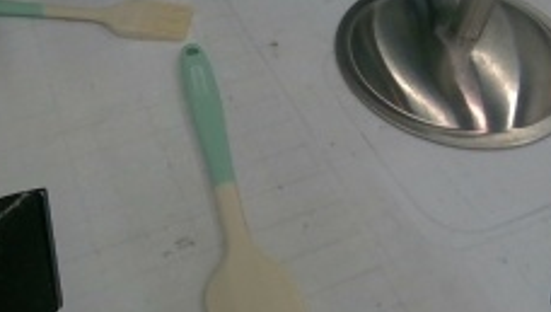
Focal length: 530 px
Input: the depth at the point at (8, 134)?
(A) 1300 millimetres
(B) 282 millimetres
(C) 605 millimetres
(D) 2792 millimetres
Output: (B)
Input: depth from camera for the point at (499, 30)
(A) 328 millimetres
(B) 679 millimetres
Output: (A)
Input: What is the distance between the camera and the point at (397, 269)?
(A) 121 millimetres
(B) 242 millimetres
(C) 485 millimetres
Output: (B)
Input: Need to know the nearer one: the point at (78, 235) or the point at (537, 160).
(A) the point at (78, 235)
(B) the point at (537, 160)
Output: (A)
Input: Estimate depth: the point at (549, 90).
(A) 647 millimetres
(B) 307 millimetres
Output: (B)
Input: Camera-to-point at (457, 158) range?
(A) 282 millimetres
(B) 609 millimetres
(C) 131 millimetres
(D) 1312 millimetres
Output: (A)
